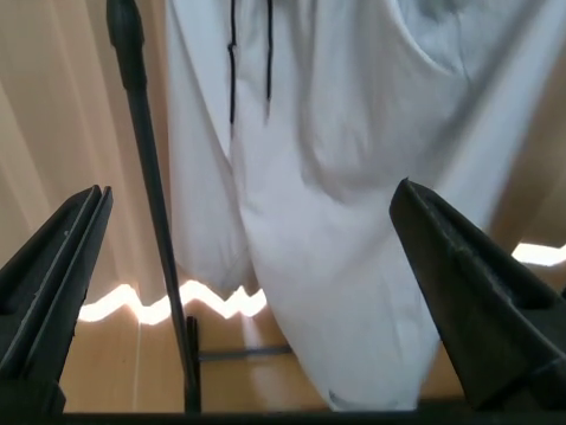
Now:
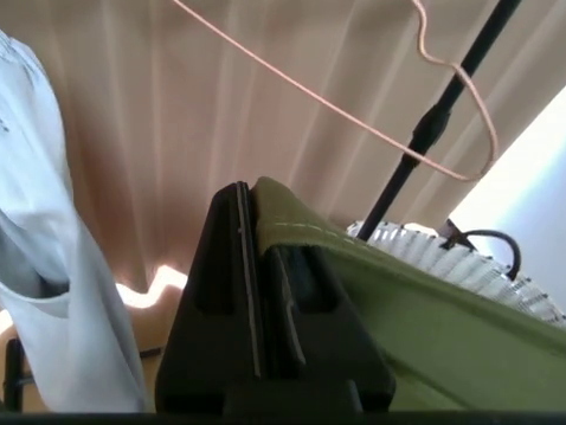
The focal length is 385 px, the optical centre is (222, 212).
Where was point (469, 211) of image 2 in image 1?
out of view
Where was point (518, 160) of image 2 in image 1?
out of view
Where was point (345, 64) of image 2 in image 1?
out of view
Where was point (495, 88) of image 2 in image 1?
out of view
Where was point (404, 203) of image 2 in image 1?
out of view
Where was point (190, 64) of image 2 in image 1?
out of view
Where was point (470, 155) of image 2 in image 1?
out of view
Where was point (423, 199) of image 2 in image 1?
out of view
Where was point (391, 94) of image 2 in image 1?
out of view
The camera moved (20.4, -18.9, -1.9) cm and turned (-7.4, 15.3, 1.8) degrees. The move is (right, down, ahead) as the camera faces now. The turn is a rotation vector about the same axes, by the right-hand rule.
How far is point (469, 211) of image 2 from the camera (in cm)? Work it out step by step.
Match in image 1: out of view, so can't triangulate
Estimated depth ≈ 133.6 cm
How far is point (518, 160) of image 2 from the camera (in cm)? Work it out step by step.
Match in image 1: out of view, so can't triangulate
Estimated depth ≈ 115.7 cm
